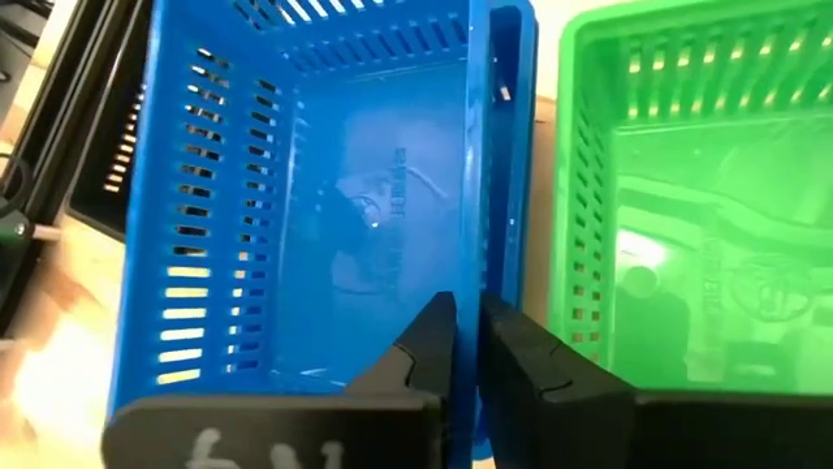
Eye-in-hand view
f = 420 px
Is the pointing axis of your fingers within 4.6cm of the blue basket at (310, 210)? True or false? False.
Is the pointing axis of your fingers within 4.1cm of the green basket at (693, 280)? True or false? False.
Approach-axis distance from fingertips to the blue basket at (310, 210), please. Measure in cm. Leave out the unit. 9.4
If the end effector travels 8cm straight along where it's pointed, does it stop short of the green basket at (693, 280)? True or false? False.
